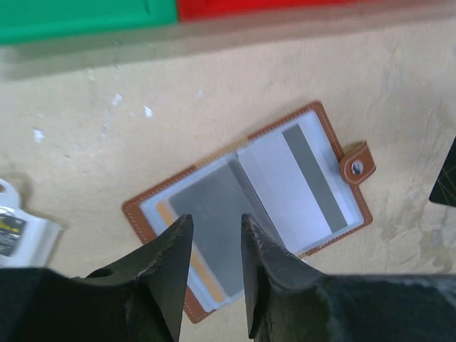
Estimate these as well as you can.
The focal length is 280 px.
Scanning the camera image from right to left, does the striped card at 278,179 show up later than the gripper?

No.

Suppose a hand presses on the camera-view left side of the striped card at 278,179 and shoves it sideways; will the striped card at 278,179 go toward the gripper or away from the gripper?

Away from the gripper.

